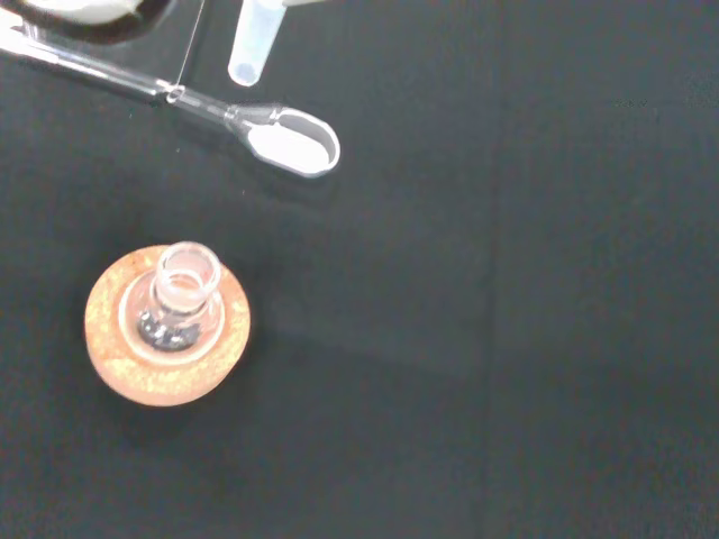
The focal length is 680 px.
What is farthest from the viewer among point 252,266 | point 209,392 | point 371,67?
point 371,67

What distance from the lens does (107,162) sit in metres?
0.394

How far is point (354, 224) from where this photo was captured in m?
0.436

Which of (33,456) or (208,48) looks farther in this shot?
(208,48)

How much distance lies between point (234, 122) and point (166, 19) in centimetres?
8.1

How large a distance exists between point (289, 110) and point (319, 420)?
0.645 feet

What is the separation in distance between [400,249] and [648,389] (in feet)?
0.646

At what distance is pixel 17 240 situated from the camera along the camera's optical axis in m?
0.363

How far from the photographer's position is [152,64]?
42.3cm

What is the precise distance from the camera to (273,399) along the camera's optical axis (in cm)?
38.0

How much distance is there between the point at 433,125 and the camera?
0.485 m

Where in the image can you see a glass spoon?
(287, 140)

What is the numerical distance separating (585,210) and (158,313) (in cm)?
32.5

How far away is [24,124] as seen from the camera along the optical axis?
0.385m

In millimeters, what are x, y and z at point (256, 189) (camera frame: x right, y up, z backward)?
(-65, 50, -421)

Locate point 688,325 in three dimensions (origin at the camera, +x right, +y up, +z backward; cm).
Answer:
(23.6, -4.0, -50.3)

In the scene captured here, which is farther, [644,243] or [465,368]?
[644,243]

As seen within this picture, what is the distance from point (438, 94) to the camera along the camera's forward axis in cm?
49.6
